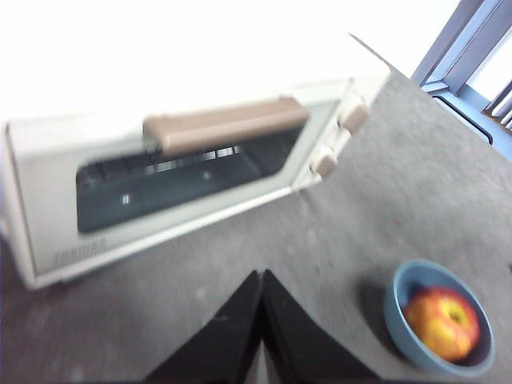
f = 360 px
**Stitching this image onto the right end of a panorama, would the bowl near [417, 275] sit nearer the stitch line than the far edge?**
no

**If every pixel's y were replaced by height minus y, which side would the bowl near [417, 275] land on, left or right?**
right

